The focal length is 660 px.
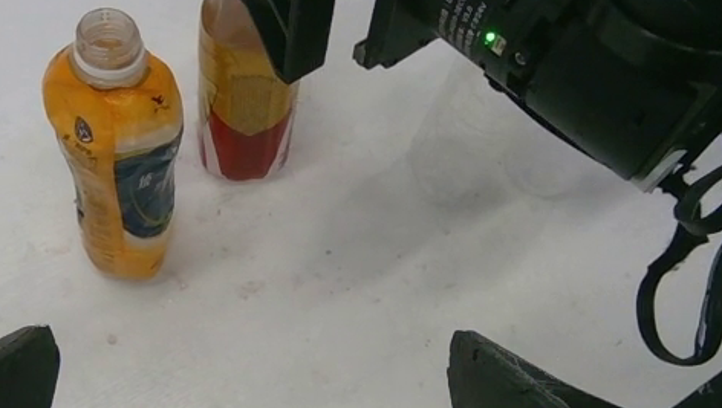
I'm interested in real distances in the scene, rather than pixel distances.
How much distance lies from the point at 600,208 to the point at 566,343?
123mm

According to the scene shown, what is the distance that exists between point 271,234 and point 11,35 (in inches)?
10.59

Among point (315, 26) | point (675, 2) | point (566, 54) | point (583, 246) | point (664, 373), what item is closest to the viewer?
point (675, 2)

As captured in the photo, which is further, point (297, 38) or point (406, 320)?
point (406, 320)

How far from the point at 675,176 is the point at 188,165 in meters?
0.343

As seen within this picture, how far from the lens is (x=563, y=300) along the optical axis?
0.515 metres

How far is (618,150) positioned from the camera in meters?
0.243

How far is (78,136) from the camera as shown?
0.976ft

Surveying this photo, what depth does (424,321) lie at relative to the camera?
0.481 metres

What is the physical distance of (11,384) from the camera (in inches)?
4.46

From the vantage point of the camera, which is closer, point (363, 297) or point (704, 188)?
point (704, 188)

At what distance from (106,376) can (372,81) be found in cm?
32.0

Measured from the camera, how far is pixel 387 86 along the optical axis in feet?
1.876

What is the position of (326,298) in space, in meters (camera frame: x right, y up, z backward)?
(-0.025, -0.068, -0.471)

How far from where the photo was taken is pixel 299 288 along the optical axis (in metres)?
0.470

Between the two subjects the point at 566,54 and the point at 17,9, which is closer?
the point at 566,54

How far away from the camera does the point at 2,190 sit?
45.2 cm

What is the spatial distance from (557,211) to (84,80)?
390 millimetres

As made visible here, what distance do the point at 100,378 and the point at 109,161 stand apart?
0.175m

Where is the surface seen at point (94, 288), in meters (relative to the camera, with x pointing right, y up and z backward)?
(-0.184, -0.058, -0.434)

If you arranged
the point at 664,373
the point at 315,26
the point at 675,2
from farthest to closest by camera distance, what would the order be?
the point at 664,373 > the point at 315,26 > the point at 675,2

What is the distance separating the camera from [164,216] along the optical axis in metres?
0.394

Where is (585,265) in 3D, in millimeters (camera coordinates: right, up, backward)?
(170, -49, -534)
